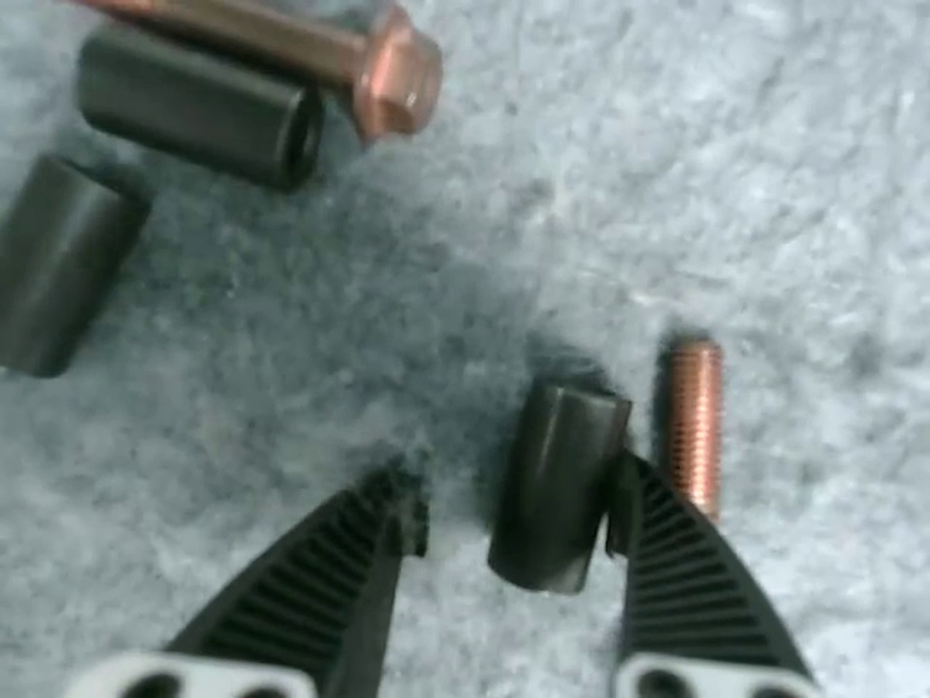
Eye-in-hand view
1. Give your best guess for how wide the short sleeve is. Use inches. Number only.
0.7
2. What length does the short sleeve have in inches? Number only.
1.3
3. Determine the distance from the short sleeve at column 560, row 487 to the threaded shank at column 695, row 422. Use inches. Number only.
1.1
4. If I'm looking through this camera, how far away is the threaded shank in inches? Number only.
4.5
